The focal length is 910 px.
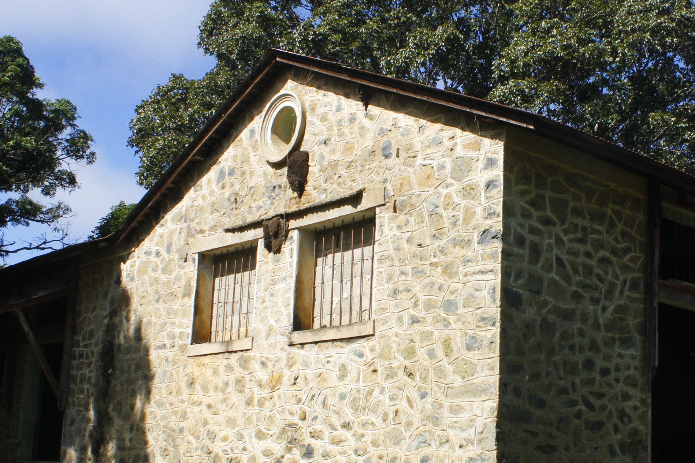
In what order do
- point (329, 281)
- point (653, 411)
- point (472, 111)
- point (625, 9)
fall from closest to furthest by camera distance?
point (472, 111)
point (329, 281)
point (653, 411)
point (625, 9)

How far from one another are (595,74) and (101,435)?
48.2 feet

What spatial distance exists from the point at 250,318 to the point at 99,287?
3.87 m

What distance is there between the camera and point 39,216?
25598 millimetres

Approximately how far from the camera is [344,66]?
10066mm

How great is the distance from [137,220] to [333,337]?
16.2 feet

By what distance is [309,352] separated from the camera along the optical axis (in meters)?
10.0

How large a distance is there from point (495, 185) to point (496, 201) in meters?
0.16

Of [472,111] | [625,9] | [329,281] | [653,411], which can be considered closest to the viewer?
[472,111]

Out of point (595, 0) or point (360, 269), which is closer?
point (360, 269)

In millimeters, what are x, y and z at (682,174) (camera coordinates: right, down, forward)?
(3591, -623, 9399)

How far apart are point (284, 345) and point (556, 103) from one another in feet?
43.7

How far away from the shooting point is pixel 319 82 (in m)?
10.9

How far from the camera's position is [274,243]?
431 inches

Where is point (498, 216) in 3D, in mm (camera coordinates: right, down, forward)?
(1381, -139, 8192)

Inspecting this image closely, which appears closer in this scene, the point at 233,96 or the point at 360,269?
the point at 360,269

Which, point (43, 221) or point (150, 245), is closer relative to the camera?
point (150, 245)

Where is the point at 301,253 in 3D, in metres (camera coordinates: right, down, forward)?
(-0.52, 0.25, 10.66)

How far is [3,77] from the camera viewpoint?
2571cm

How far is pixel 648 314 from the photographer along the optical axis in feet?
30.2

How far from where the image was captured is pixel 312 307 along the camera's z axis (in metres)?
10.5

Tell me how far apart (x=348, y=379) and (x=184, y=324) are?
357cm

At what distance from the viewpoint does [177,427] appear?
1188 centimetres
